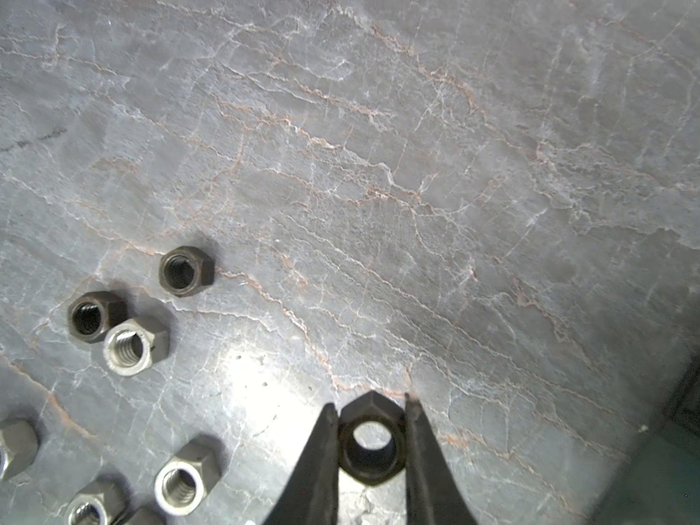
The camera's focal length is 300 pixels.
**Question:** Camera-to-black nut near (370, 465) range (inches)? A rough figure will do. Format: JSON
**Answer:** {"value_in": 3}

